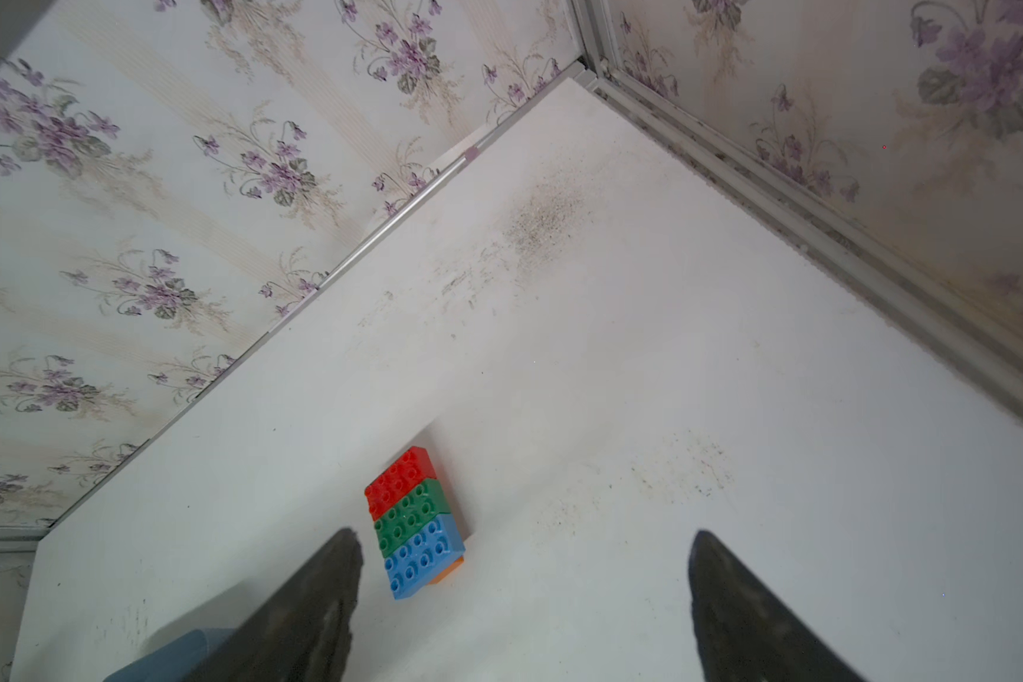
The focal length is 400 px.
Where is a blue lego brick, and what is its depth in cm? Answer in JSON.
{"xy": [430, 550], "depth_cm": 32.1}
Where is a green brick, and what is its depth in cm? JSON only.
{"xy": [423, 503], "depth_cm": 33.6}
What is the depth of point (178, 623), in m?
0.460
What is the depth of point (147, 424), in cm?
66.5
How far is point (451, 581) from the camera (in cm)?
34.2
